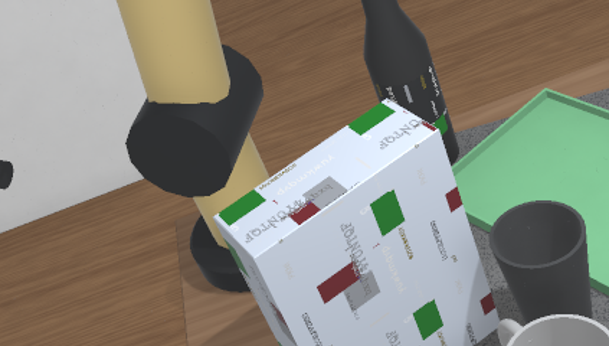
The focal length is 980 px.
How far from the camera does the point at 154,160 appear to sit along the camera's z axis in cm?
86.5

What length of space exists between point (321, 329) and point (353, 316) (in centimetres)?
2.7

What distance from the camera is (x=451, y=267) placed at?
762 mm

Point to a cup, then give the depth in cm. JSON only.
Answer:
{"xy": [539, 244], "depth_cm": 78.5}

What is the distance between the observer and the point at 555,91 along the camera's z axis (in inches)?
39.58

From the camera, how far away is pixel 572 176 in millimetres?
922

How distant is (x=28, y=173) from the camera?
2.212 m

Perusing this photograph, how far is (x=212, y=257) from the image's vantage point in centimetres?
95.1

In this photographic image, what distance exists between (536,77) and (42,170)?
1.107 meters

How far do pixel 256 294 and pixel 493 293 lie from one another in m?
0.227

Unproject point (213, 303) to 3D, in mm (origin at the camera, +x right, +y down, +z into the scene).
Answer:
(-88, 127, 955)

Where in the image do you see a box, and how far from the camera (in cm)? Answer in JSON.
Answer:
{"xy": [364, 265], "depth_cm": 71.3}

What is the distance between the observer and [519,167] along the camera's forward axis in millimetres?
953

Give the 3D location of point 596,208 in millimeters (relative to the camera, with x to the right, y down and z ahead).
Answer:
(255, 31, 884)

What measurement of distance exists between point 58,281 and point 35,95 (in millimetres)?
406

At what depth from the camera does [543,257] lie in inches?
31.20
